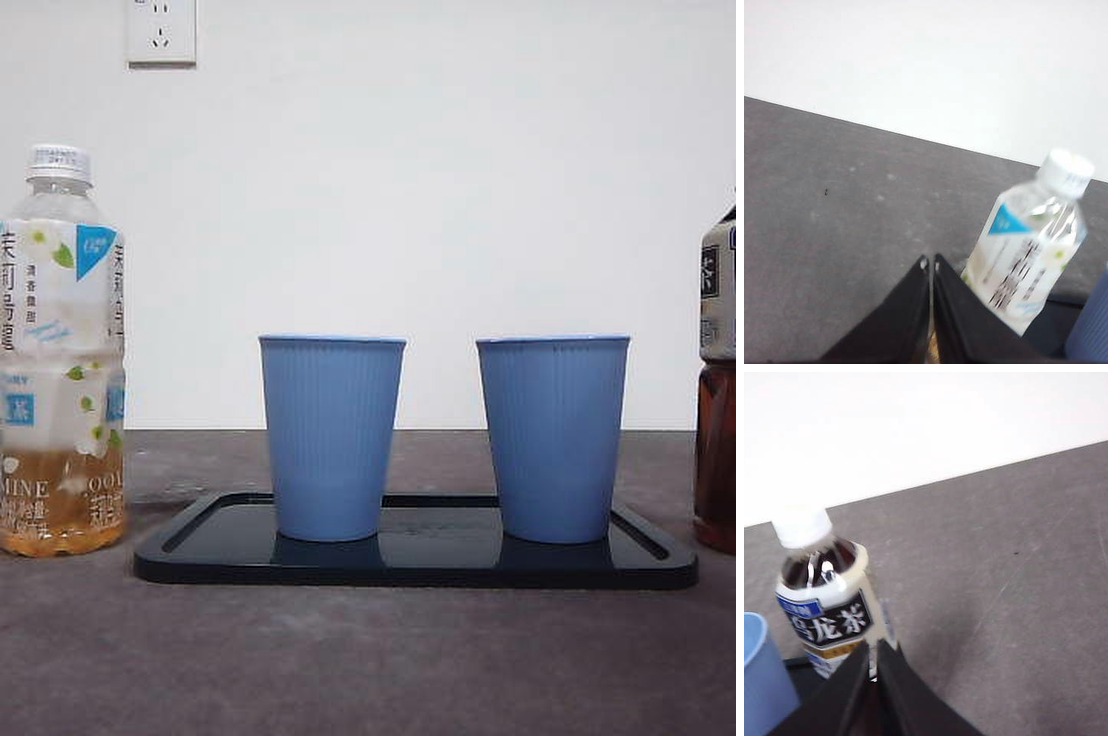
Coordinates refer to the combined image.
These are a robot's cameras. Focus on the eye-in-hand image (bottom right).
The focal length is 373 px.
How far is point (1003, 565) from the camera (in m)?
0.440
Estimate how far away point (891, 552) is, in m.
0.538
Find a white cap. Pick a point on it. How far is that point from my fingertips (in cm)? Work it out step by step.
Where the fingertips would meet: at (874, 652), depth ≈ 12.3 cm
White cap: at (801, 525), depth ≈ 20.5 cm
Ahead = object depth − fingertip depth = 20.5 − 12.3 = 8.2 cm
Right of the fingertips ≈ -3.9 cm
Down from the fingertips ≈ -5.0 cm
Distance = √(ahead² + right² + down²) = √(8.2² + (-3.9)² + (-5.0)²) = 10.4 cm
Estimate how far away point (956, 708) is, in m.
0.307
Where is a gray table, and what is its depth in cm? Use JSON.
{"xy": [1014, 580], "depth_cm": 41.2}
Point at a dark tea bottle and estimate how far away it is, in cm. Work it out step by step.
Location: (827, 606)
Edges: (783, 610), (870, 584)
Size in pixels = √((870 − 783)² + (610 − 584)²) = 91 px
Physical size ≈ 5.5 cm
Depth = focal length × physical size / size in pixels = 373 × 5.5 / 91 = 22.5 cm
